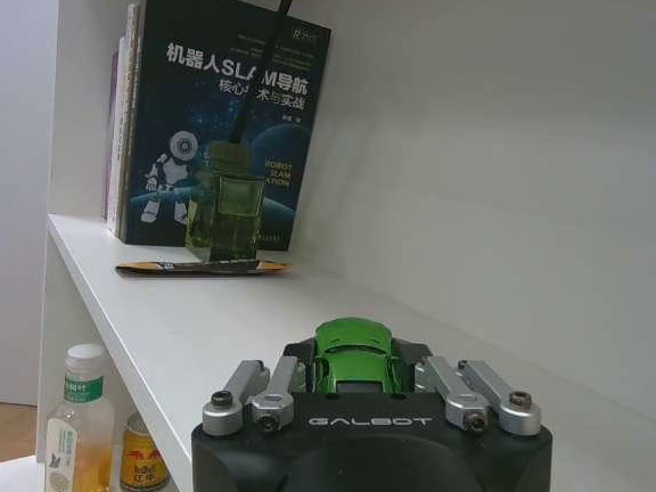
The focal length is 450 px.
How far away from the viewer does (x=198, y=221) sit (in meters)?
0.446

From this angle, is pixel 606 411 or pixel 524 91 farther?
pixel 524 91

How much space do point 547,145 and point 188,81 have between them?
338 millimetres

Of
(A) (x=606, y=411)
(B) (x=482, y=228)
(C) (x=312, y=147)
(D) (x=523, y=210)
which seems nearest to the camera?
(A) (x=606, y=411)

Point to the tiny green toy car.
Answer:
[357, 355]

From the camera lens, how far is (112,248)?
436 mm

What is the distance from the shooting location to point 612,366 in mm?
261

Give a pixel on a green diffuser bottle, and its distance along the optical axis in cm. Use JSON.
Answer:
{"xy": [223, 211], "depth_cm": 40.9}

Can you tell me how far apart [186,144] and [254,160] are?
0.247 feet

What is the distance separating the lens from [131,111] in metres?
0.443

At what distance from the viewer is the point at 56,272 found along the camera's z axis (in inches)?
22.41

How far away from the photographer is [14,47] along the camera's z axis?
1.346 metres

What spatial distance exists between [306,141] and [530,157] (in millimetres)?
275

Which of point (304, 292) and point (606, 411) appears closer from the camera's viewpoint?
point (606, 411)

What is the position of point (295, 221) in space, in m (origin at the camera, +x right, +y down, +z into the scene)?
(-0.039, -0.030, 0.547)

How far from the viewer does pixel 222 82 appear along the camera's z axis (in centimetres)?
46.4

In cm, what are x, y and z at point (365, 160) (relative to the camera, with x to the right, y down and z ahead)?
(3.7, -8.6, 44.6)

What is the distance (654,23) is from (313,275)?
0.328 metres

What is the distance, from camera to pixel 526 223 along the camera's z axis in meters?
0.308
